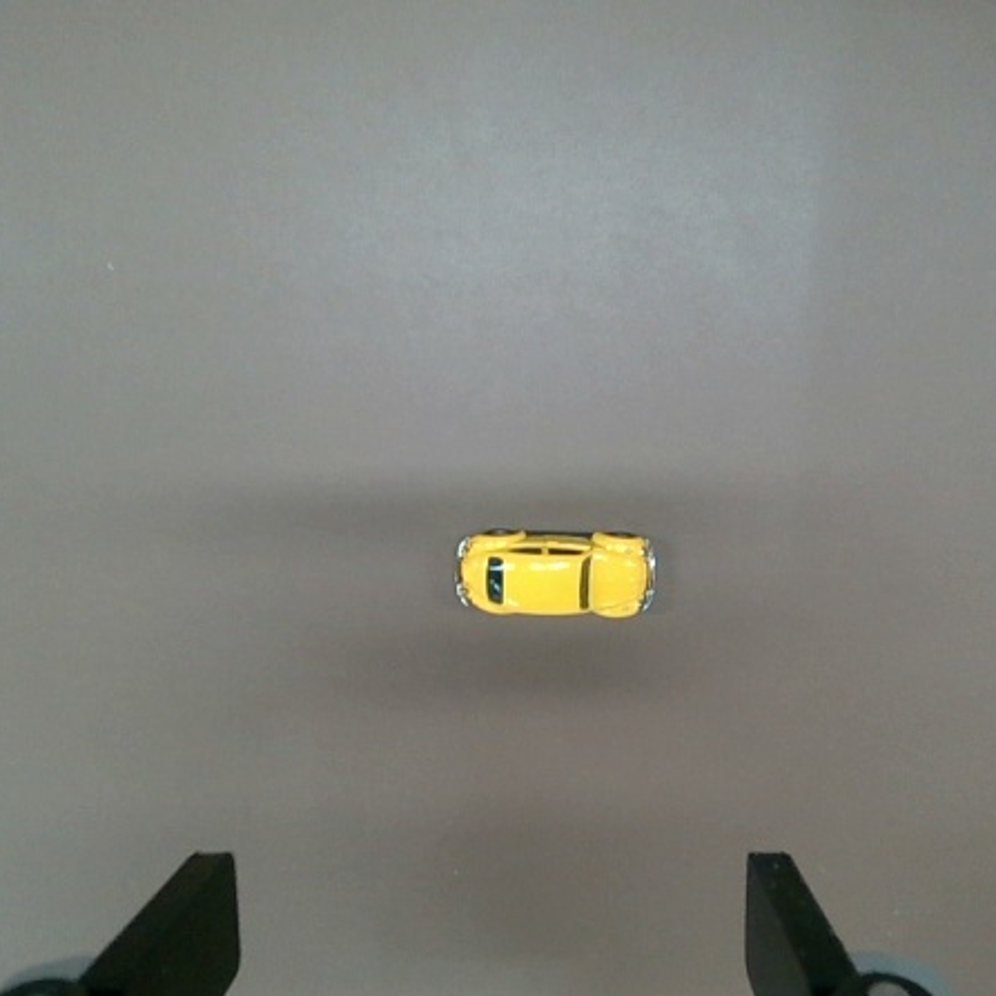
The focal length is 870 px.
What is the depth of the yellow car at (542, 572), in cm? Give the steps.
Real size ≈ 11.1 cm
Edge pixels: (457, 571), (653, 575)
Apparent size = √((653 - 457)² + (575 - 571)²) = 196 px
Depth = focal length × real size / apparent size = 870 × 11.1 / 196 = 49.3 cm
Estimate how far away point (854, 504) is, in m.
0.503
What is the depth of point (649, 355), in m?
0.482
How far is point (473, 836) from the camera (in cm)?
54.4
